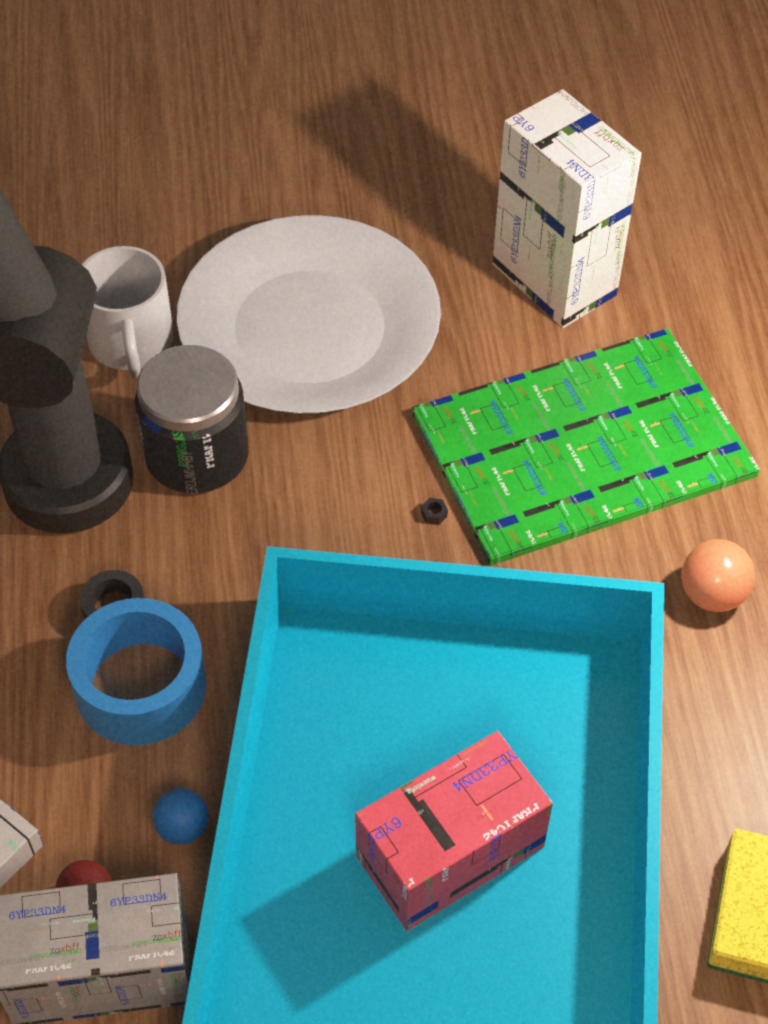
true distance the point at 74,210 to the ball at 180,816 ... 2.1 feet
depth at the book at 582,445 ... 4.7 feet
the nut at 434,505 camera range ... 4.6 feet
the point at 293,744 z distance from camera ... 4.2 feet
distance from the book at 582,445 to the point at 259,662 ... 1.2 feet
